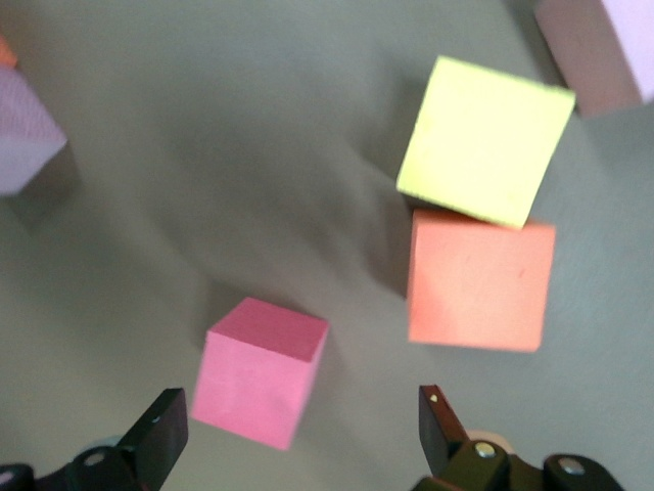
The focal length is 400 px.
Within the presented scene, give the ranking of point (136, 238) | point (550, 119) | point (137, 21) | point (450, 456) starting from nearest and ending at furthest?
point (450, 456), point (550, 119), point (137, 21), point (136, 238)

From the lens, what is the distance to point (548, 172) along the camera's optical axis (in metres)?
0.224

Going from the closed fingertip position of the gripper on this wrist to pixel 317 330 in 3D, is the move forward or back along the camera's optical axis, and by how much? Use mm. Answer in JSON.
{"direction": "forward", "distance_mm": 85}

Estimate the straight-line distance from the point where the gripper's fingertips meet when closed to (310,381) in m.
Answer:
0.078

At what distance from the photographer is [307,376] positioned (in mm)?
215

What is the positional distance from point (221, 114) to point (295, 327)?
0.466ft

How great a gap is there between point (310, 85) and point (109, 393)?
277mm

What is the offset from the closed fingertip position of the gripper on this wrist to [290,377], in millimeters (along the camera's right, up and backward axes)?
(-10, -11, -49)

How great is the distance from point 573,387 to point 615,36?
19.7cm

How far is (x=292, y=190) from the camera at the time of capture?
25.1 cm

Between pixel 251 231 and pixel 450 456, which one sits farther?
pixel 251 231

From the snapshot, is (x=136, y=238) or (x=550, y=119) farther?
(x=136, y=238)

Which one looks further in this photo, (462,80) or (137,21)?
(137,21)

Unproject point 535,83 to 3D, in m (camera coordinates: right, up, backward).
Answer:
(0.114, 0.090, -0.216)

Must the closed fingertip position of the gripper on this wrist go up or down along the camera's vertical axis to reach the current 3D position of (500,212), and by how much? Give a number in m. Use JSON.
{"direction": "up", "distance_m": 0.075}

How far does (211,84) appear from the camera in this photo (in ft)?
0.807

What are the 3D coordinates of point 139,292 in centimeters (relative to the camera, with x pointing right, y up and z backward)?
(-13.8, -3.3, -28.6)

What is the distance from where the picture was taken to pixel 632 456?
248 millimetres

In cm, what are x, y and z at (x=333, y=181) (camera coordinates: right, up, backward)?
(0.3, 4.1, -24.5)

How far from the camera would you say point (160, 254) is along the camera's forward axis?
0.277m

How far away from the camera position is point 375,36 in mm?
224

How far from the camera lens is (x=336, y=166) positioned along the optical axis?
243mm

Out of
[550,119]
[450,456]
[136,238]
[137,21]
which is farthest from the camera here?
[136,238]

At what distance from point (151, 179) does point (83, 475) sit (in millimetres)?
207

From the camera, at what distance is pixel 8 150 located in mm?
240

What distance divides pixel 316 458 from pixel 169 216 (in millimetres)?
204

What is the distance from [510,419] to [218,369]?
190 mm
